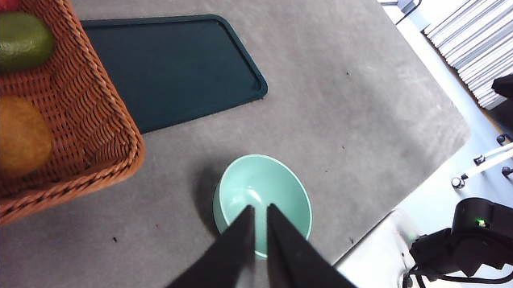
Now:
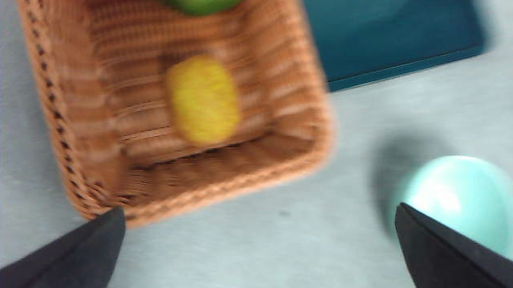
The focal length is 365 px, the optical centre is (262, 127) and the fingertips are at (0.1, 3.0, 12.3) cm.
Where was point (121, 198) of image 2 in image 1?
out of view
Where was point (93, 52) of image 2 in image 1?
out of view
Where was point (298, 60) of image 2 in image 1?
[102, 95]
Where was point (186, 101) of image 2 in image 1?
out of view
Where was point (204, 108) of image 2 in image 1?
[13, 135]
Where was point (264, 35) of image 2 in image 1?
[72, 84]
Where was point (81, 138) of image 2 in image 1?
out of view
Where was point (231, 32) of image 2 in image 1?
[42, 88]
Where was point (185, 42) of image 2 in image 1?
out of view
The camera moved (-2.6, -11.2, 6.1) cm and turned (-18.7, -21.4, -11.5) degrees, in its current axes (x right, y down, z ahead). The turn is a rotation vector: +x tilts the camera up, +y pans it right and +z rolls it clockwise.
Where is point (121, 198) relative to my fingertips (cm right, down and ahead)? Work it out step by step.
Same point in image 1: out of view, so can't triangulate
Estimated depth: about 24.9 cm
Right of the camera = (x - centre x) * depth / focal length = (121 - 262) * 24.9 / 365 = -9.6 cm
Down from the camera = (y - centre y) * depth / focal length = (198 - 127) * 24.9 / 365 = 4.8 cm
Offset = (right, down, depth) - fingertips = (-9.6, 4.8, 24.9) - (0.1, 3.0, 12.3) = (-9.7, 1.8, 12.6) cm
If I closed now, would that point be between the fingertips? no
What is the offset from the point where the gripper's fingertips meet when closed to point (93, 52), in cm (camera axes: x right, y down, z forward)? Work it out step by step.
Same point in image 1: out of view, so can't triangulate
Estimated depth: about 29.4 cm
Right of the camera: about -13.4 cm
Down from the camera: about -6.0 cm
Offset = (right, down, depth) - fingertips = (-13.4, -6.0, 29.4) - (0.1, 3.0, 12.3) = (-13.5, -9.0, 17.1) cm
If I closed now, would that point be between the fingertips? no
